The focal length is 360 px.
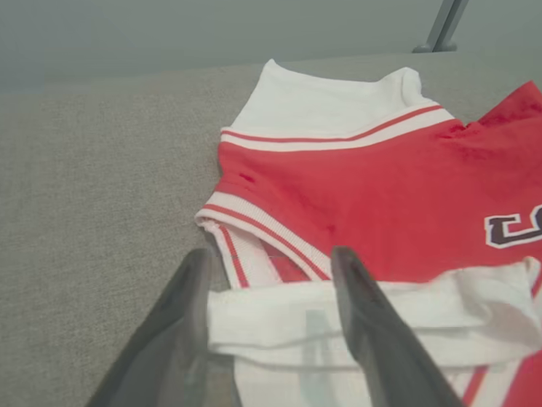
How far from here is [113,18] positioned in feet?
1.671

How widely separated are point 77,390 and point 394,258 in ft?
0.451

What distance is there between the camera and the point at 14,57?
50.1cm

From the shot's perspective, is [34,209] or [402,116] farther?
[402,116]

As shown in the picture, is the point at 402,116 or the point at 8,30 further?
the point at 8,30

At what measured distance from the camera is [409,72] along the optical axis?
0.269m

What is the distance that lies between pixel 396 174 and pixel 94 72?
1.684ft

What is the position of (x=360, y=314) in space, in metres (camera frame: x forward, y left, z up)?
(0.081, -0.021, -0.026)

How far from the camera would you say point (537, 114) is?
8.59 inches

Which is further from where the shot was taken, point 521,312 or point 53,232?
point 53,232

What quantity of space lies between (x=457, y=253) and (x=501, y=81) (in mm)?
250

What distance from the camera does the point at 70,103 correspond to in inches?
9.98

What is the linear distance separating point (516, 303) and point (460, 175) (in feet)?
0.361

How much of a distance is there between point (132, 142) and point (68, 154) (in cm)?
3.5

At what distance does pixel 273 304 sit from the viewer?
13.3 centimetres

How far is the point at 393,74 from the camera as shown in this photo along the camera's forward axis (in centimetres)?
27.5

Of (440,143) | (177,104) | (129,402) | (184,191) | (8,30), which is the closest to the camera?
(129,402)

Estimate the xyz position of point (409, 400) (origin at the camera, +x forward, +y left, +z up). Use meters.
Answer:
(0.062, -0.025, -0.036)

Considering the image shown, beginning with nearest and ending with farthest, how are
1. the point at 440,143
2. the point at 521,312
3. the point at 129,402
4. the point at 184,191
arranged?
the point at 129,402, the point at 521,312, the point at 184,191, the point at 440,143

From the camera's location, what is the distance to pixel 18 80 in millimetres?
523

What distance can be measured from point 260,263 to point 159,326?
3.29 inches

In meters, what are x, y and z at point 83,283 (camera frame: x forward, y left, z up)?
(0.148, 0.079, -0.034)

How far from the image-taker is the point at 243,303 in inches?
5.25
